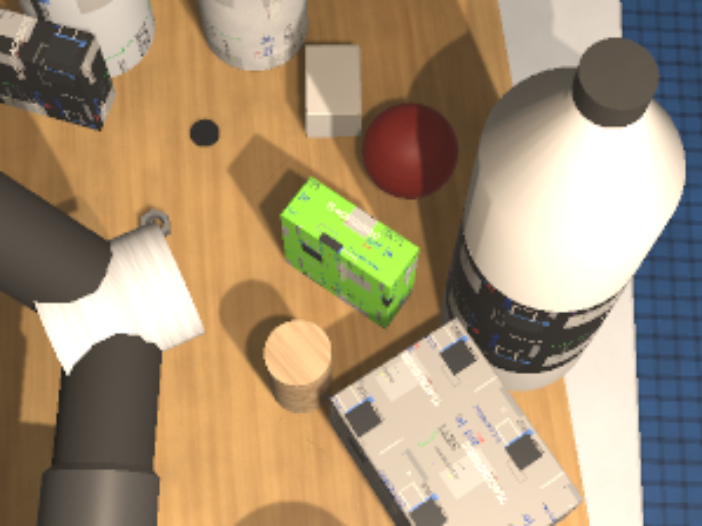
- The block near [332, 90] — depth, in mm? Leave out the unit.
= 777
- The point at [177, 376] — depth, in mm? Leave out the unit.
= 754
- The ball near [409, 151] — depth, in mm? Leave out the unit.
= 741
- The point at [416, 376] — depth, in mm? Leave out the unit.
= 687
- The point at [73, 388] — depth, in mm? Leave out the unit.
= 547
